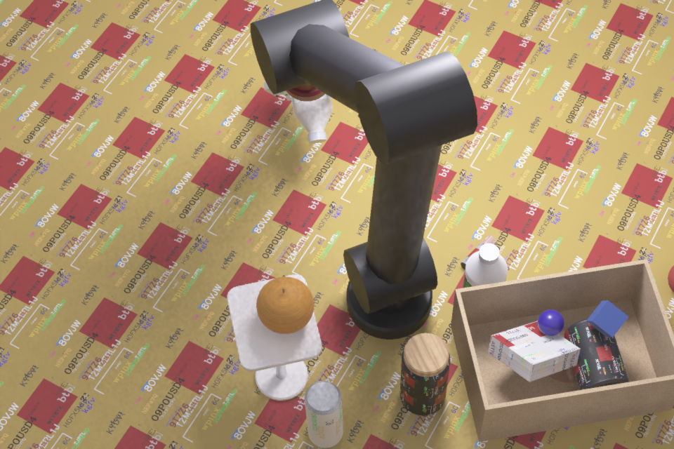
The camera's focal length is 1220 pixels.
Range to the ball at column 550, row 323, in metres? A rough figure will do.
1.8
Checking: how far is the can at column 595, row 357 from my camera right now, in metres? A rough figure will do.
1.8
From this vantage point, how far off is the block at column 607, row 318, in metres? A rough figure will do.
1.8
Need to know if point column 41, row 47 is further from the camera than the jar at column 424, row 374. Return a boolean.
true
